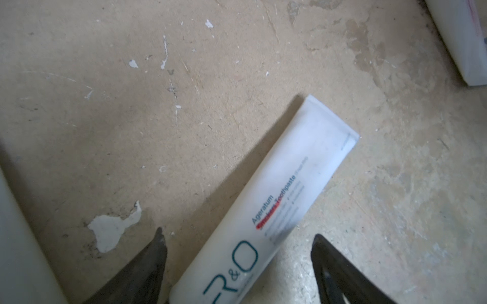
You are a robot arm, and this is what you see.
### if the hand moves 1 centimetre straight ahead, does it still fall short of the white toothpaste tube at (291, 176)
Yep

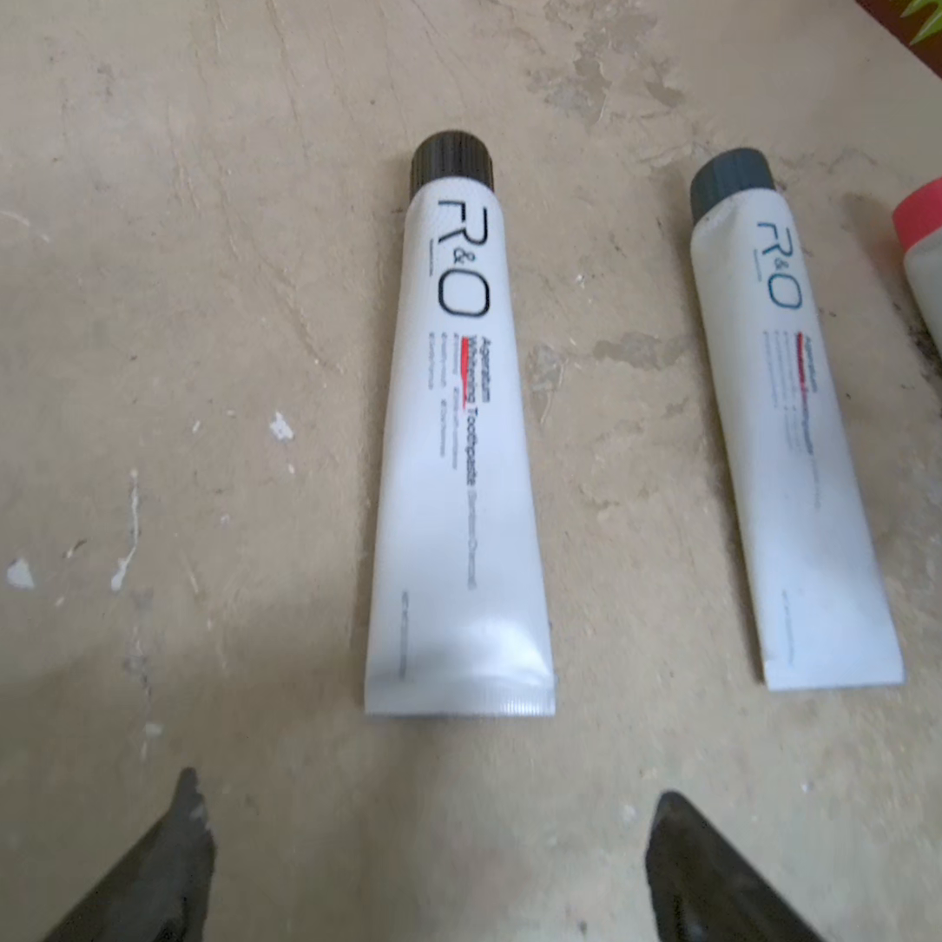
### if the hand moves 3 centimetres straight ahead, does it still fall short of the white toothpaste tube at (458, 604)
Yep

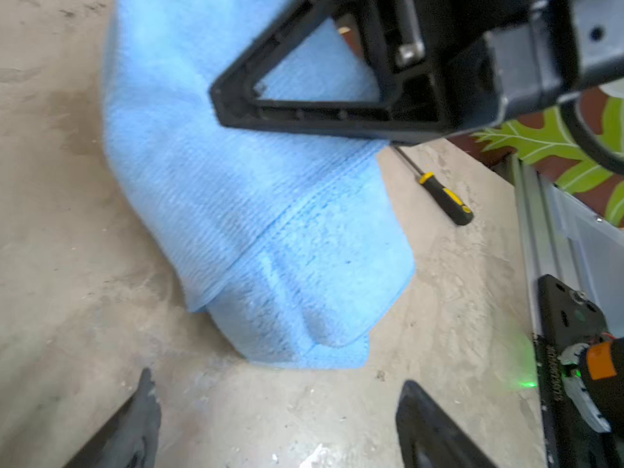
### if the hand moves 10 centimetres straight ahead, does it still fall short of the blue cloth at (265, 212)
Nope

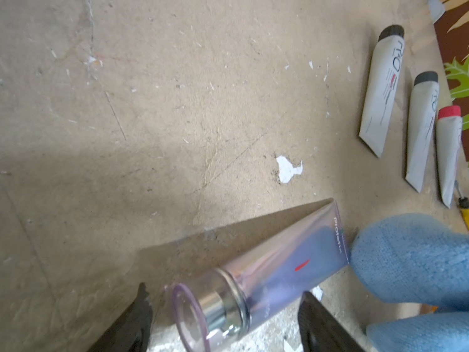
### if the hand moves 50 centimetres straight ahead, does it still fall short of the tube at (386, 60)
Nope

